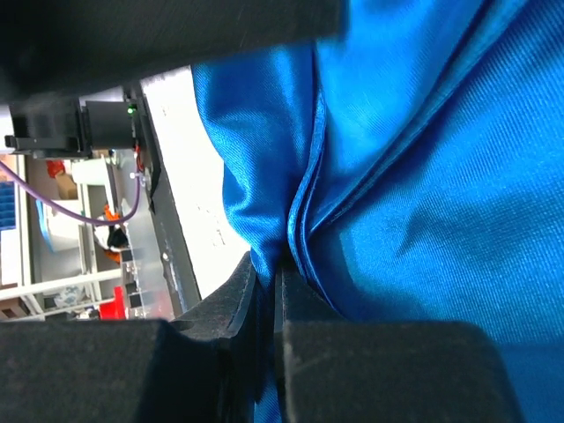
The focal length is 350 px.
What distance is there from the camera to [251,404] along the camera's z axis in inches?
3.52

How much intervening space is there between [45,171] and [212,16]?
2.47 meters

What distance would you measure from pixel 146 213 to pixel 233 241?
35.2 centimetres

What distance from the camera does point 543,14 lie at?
6.1 centimetres

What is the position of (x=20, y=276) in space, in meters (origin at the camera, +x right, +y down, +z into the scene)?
(-1.326, 0.316, 1.719)

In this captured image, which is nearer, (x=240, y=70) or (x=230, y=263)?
(x=240, y=70)

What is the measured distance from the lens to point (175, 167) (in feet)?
1.08

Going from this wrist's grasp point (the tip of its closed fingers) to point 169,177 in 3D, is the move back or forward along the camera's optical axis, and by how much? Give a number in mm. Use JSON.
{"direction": "forward", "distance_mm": 211}

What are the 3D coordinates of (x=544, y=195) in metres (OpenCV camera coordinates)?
(0.046, -0.003, 0.061)

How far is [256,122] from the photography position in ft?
0.35

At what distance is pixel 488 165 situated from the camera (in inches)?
2.67

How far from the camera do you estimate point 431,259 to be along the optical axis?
0.270 ft

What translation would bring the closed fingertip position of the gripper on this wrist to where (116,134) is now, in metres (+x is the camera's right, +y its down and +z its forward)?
(-0.206, -0.120, 0.287)

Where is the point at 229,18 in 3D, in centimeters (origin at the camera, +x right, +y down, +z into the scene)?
(-1.3, -4.5, 7.9)

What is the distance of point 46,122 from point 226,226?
0.964ft

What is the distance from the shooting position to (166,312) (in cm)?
47.9

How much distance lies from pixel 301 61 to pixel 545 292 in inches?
3.35

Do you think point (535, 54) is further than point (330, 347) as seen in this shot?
Yes

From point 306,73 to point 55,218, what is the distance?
7.258ft

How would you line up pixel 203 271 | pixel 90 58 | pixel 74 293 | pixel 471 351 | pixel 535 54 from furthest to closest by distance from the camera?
pixel 74 293 > pixel 203 271 > pixel 90 58 > pixel 535 54 > pixel 471 351

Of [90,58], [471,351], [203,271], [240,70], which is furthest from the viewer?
[203,271]

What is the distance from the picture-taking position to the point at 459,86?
0.07 m

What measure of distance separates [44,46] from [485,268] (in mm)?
108

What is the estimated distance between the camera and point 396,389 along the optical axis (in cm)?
3.0

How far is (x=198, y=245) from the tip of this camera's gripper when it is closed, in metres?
0.16

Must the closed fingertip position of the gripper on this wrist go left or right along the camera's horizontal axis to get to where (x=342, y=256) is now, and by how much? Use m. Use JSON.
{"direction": "right", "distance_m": 0.024}

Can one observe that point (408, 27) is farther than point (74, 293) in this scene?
No
